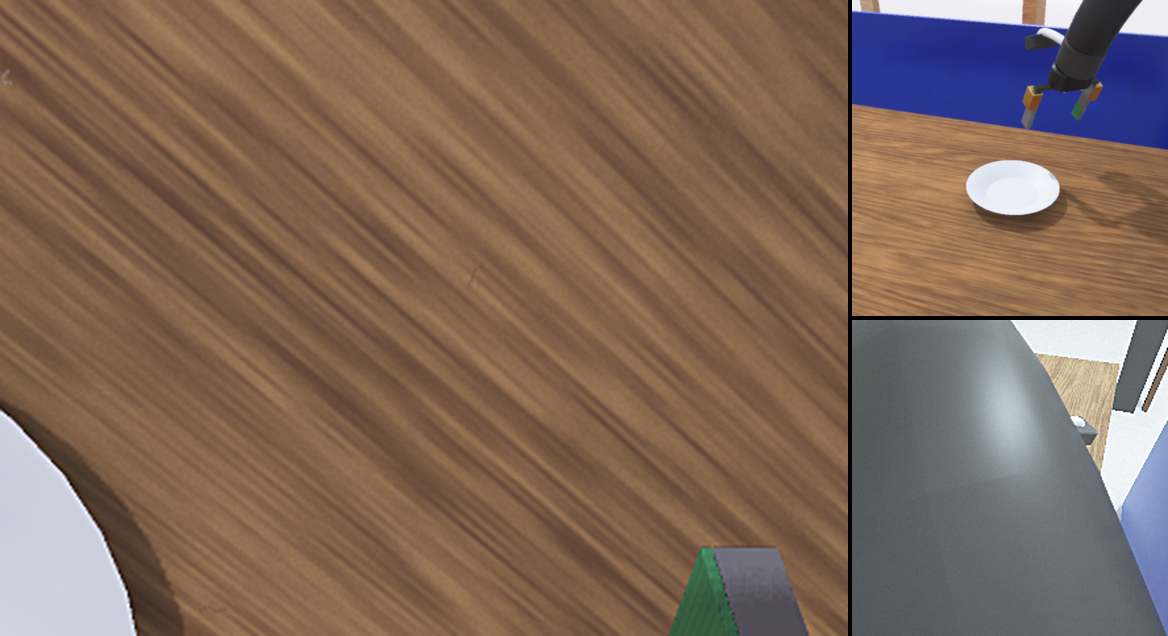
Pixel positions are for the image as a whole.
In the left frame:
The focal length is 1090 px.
(1) From where this photo was taken, how far away is the spot at <471, 526>?
A. 16.3 inches B. 9.0 inches C. 4.9 inches
Solution: B
(2) Under 4.4 inches from the camera, the spot at <358, 461>?
A. No B. Yes
Solution: A
(3) distance from camera to the spot at <37, 162>?
A. 4.4 inches B. 7.8 inches
Solution: B
(4) Estimate the camera's range to the spot at <680, 141>.
A. 3.9 inches B. 8.1 inches C. 1.9 inches D. 0.9 inches
Solution: B
(5) I want to know how far the spot at <339, 416> is from the camera.
A. 8.6 inches B. 6.1 inches C. 17.4 inches D. 12.2 inches
Solution: A
(6) I'd like the distance from the camera to the spot at <263, 179>.
A. 8.0 inches B. 5.6 inches
Solution: A
(7) how far is the spot at <680, 141> from the spot at <263, 179> in real life
A. 12.7 inches B. 3.0 inches C. 25.8 inches D. 6.2 inches
Solution: B
(8) Depth estimate for the spot at <110, 404>, please.
A. 40.8 inches B. 18.6 inches C. 3.9 inches D. 8.5 inches
Solution: D
